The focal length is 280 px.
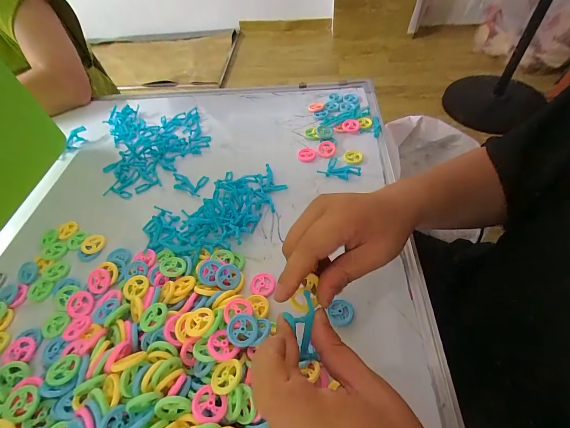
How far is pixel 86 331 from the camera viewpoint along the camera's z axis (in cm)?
31.4

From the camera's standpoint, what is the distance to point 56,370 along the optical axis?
0.280 metres

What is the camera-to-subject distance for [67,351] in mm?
299

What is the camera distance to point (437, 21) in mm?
1776

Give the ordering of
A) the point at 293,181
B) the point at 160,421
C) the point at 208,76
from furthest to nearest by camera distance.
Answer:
the point at 208,76, the point at 293,181, the point at 160,421

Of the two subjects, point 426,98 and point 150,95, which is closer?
point 150,95

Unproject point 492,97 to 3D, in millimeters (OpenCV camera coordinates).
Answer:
(927, -519, 1239)

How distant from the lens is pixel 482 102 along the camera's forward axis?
1.246 m

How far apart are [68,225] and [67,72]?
40.3 centimetres

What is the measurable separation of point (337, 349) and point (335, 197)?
0.362 feet

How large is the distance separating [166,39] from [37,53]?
1.704 meters

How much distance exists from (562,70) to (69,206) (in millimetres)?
2080

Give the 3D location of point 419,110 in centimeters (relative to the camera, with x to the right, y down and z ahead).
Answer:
(68.0, -52.2, 140.7)

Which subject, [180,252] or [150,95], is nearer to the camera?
[180,252]

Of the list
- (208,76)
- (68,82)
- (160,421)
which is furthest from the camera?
(208,76)

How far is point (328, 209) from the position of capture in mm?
212

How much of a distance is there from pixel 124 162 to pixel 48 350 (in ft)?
0.984

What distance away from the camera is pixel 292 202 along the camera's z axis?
1.333 feet

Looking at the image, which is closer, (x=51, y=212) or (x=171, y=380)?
(x=171, y=380)

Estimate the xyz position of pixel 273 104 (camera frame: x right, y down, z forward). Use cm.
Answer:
(-2.3, -22.8, 58.1)

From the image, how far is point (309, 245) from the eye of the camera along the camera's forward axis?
20.3 centimetres

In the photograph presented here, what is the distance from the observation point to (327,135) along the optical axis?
0.479 meters

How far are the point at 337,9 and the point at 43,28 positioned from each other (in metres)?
1.728
